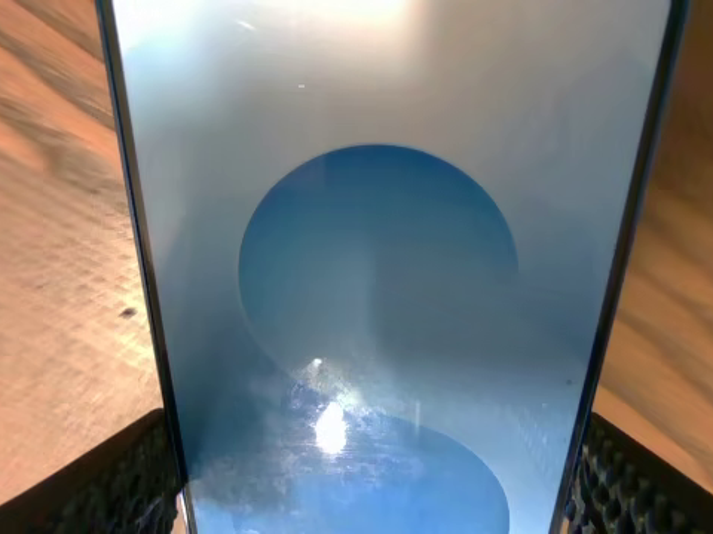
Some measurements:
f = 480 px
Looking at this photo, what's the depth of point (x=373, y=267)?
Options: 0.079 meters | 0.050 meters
0.079 meters
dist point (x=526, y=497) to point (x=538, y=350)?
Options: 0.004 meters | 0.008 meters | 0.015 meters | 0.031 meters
0.031 meters
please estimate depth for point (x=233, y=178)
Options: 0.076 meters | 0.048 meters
0.076 meters
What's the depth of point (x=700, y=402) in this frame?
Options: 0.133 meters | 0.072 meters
0.133 meters
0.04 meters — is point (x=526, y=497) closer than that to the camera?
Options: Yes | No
No
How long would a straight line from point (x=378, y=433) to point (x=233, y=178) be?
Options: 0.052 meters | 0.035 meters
0.052 meters
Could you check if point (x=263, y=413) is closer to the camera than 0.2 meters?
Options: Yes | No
Yes
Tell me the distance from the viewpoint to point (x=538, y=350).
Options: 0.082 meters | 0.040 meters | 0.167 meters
0.082 meters
